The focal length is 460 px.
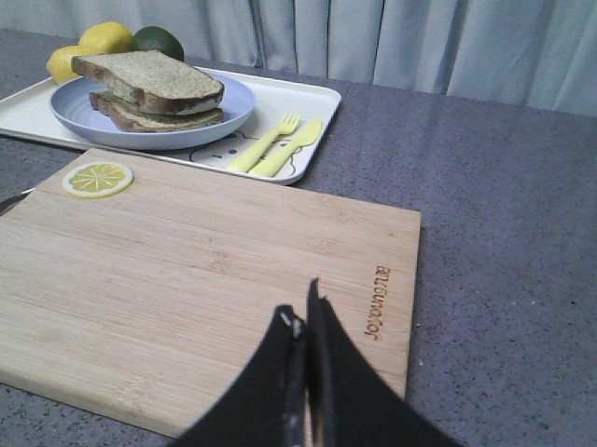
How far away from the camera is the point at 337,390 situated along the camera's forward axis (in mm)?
75

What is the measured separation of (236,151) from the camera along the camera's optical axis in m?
0.510

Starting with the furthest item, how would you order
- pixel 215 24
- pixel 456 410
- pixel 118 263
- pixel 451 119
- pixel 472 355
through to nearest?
pixel 215 24
pixel 451 119
pixel 118 263
pixel 472 355
pixel 456 410

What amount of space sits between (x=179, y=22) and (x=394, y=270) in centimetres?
59.7

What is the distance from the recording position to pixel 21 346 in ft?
0.894

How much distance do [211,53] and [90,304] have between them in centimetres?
57.1

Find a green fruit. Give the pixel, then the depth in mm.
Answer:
[159, 42], 628 mm

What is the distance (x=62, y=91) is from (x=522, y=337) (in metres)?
0.524

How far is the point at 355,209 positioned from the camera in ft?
1.330

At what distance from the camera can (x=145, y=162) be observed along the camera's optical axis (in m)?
0.449

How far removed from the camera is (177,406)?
247 mm

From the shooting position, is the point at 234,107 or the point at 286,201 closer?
the point at 286,201

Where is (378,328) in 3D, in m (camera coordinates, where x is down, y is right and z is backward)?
(0.074, 0.053, -0.296)

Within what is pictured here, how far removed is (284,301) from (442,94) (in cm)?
52.4

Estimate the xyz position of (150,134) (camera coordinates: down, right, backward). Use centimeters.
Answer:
(-7.7, -14.3, -45.6)

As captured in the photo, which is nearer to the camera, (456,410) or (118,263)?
(456,410)

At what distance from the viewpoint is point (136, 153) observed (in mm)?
471

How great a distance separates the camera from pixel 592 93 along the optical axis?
655 mm
